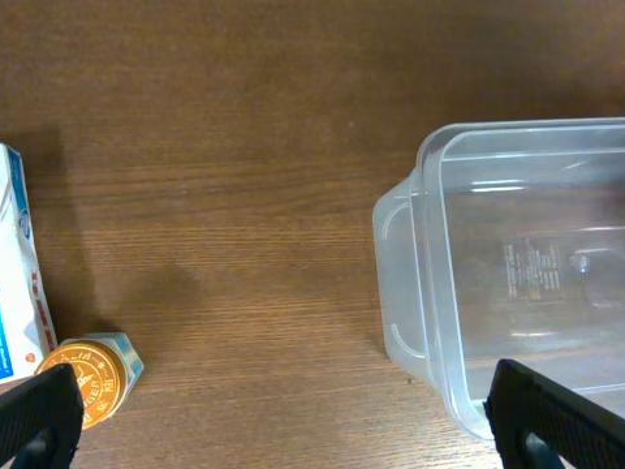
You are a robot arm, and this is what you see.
farther of the spot at (54, 153) and the spot at (535, 395) ... The spot at (54, 153).
depth reading for the spot at (597, 382) ... 296 millimetres.
the spot at (14, 192) z distance from camera ... 215 millimetres.
which nearer the spot at (107, 98) or the spot at (557, 245) ... The spot at (107, 98).
